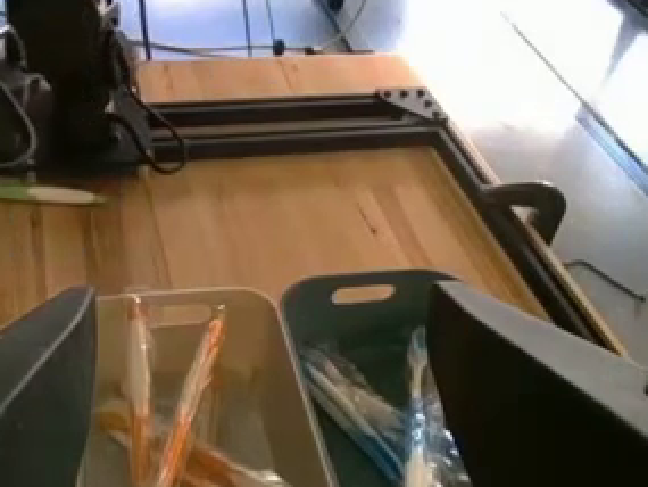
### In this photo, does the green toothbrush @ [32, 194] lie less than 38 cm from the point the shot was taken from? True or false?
False

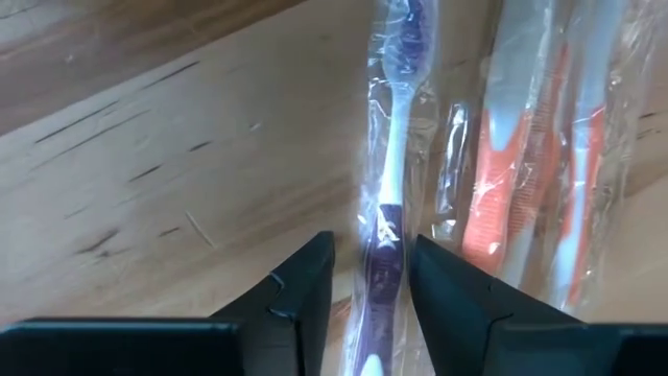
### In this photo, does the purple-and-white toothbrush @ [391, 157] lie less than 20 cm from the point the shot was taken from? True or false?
True

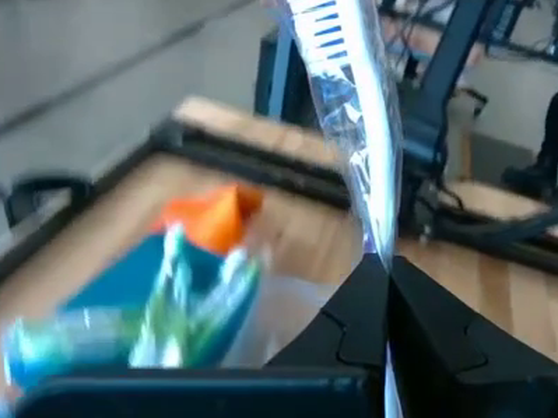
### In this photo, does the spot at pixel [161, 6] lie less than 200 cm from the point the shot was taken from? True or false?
False

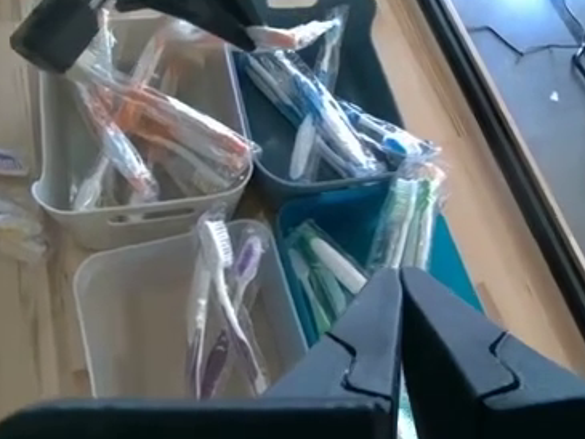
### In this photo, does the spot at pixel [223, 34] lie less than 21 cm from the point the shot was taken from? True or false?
False

